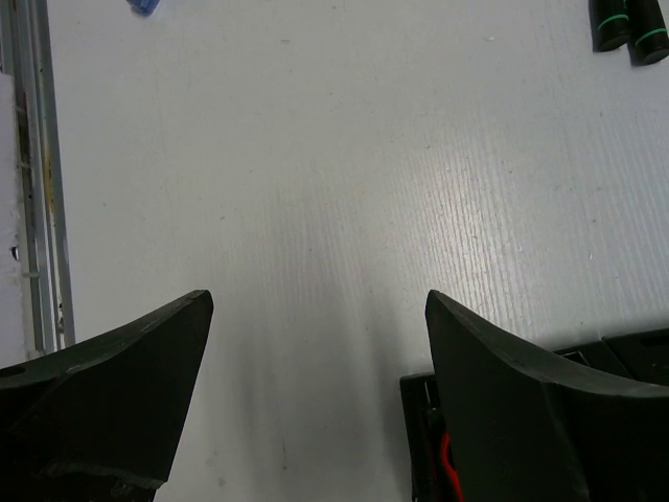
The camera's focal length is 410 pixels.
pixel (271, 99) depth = 31.1 centimeters
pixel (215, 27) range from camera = 32.5 centimeters
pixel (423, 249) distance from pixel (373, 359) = 8.3 centimeters
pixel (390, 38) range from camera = 30.1 centimeters
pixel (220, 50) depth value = 32.2 centimeters
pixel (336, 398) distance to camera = 28.2 centimeters
